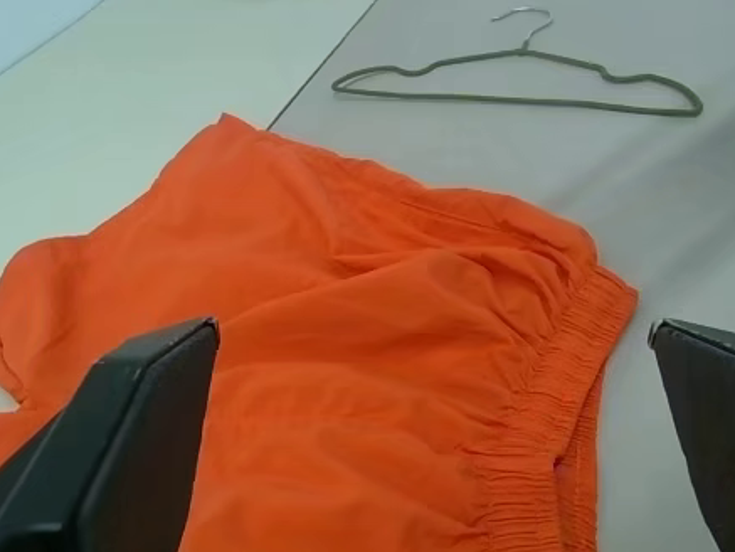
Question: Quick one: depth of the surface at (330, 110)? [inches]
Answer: 20.5 inches.

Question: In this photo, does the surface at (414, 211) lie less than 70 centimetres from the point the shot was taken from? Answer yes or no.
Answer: Yes.

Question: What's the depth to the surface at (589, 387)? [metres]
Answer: 0.276 metres.

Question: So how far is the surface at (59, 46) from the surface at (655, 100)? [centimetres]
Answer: 62.3 centimetres.

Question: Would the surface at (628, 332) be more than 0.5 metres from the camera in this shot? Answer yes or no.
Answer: No.

